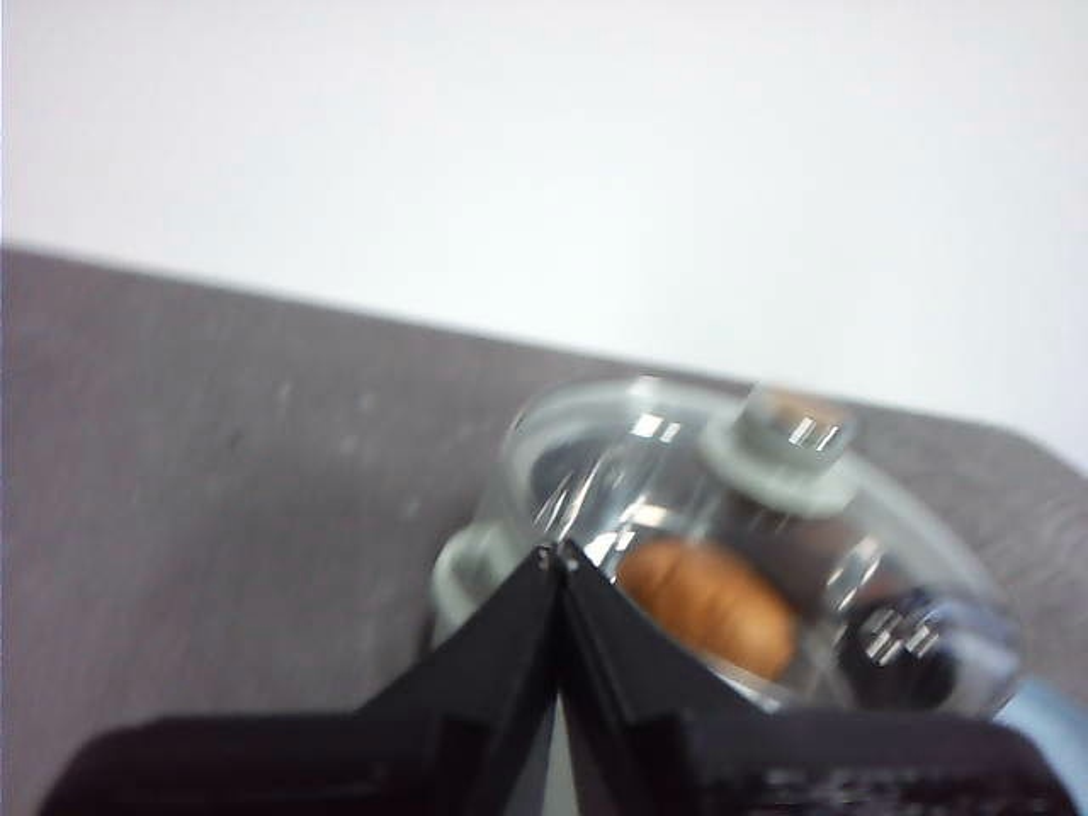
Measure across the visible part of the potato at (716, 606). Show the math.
Actual size ≈ 9.5 cm
Edges: (639, 546), (788, 662)
Size in pixels = √((788 − 639)² + (662 − 546)²) = 189 px
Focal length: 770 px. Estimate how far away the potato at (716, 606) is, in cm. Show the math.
Depth = focal length × actual size / size in pixels = 770 × 9.5 / 189 = 38.7 cm
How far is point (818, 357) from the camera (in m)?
1.01
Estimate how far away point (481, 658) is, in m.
0.09
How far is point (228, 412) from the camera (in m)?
0.55
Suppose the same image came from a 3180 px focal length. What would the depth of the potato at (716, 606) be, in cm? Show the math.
Depth = focal length × actual size / size in pixels = 3180 × 9.5 / 189 = 159.8 cm
